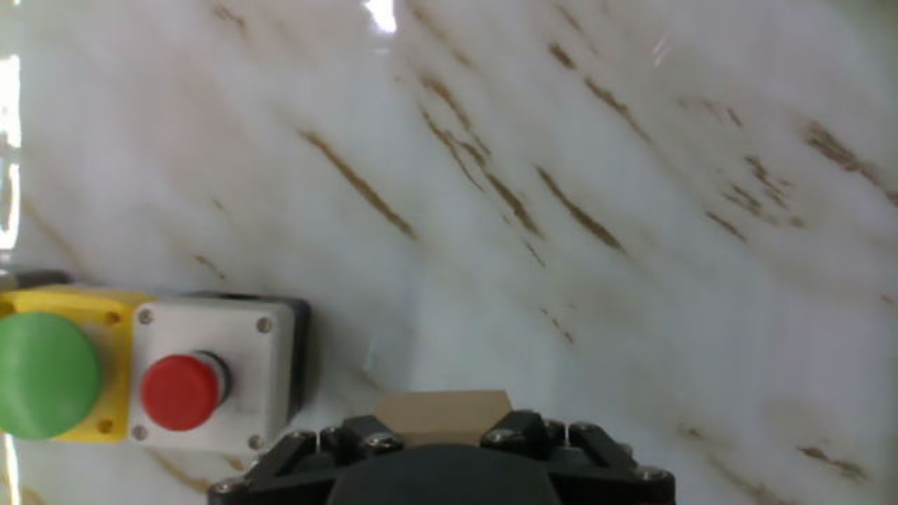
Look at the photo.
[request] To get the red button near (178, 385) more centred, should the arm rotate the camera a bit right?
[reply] No
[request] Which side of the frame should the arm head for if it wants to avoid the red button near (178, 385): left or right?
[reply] Right
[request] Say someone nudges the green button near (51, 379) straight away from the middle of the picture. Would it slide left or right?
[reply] Left
